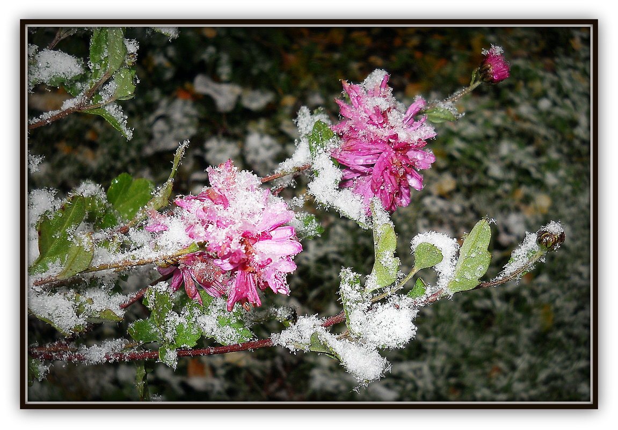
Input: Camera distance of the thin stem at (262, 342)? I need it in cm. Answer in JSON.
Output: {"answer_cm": 19.3}
